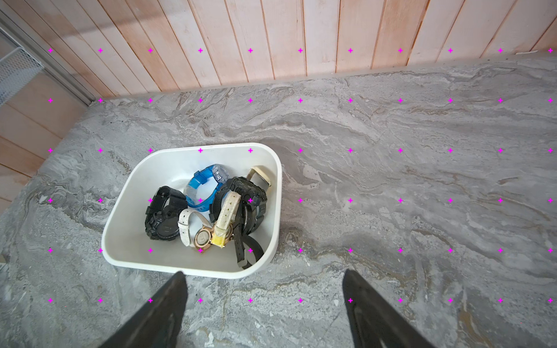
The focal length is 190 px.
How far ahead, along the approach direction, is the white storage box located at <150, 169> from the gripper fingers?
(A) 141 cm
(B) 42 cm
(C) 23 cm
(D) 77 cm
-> C
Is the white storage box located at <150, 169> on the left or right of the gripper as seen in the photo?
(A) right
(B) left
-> B
